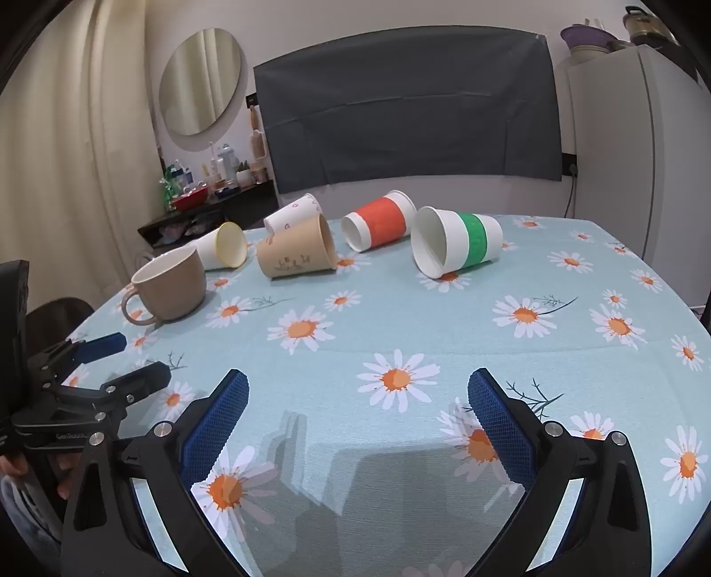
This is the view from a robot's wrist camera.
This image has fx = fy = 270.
[INFO] the green-banded cup at pixel x=453, y=242 camera range: 10 inches
[INFO] the kraft cup at pixel x=298, y=253 camera range: 12 inches
[INFO] the surface at x=450, y=190 camera range: 36 inches
[INFO] the yellow-rimmed cup at pixel x=225, y=251 camera range: 15 inches
[INFO] the red-banded cup at pixel x=380, y=222 camera range: 14 inches
[INFO] the surface at x=266, y=491 camera range: 5 inches
[INFO] farther from lens, the surface at x=258, y=258 or the surface at x=516, y=388: the surface at x=258, y=258
[INFO] distance the red-banded cup at pixel x=380, y=222 to the surface at x=320, y=472: 12 inches
